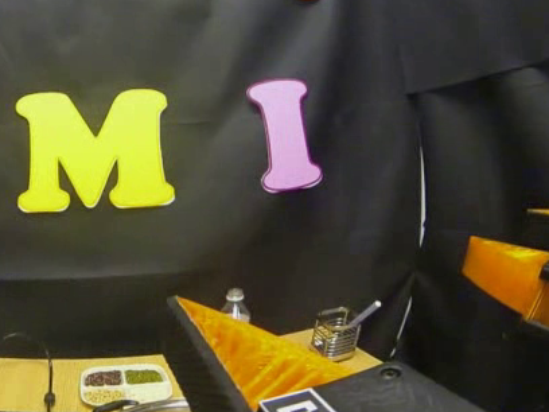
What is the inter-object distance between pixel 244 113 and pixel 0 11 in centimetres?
64.7

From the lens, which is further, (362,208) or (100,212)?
(362,208)

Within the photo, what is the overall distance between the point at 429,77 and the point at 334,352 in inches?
30.14

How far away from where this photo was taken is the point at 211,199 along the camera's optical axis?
0.974 meters

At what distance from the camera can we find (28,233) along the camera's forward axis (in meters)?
0.804

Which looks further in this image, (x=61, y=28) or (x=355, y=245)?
(x=355, y=245)

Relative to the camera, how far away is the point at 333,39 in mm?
1071

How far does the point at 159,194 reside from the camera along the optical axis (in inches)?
36.88

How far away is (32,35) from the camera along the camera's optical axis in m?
0.778

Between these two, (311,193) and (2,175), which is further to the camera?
(311,193)

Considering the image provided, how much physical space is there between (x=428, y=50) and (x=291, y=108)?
0.436 m

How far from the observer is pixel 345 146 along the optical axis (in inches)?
43.09

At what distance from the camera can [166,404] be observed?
0.515 metres

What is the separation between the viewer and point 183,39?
3.100 feet

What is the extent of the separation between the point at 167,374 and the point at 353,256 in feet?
1.770

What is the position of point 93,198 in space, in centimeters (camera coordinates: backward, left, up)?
(-87.3, 38.9, 1.3)

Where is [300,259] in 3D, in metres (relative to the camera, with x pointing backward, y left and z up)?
(-1.039, -0.070, -0.142)

